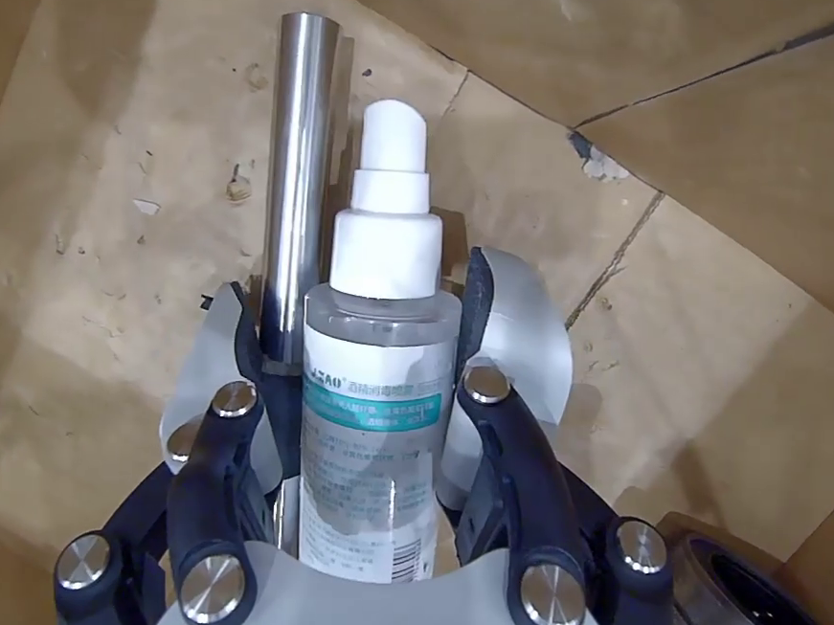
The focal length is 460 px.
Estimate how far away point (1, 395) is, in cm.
14.8
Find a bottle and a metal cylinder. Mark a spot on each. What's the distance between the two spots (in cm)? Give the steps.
Bottle: pixel (382, 324), depth ≈ 9.6 cm
Metal cylinder: pixel (305, 86), depth ≈ 10.2 cm
Offset in the image plane ≈ 5.5 cm
Depth offset = 10.2 - 9.6 = 0.6 cm
Straight-line distance = √(offset in the image plane² + depth offset²) = √(5.5² + 0.6²) = 5.5 cm
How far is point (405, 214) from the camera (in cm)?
9.7
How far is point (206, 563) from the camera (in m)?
0.06
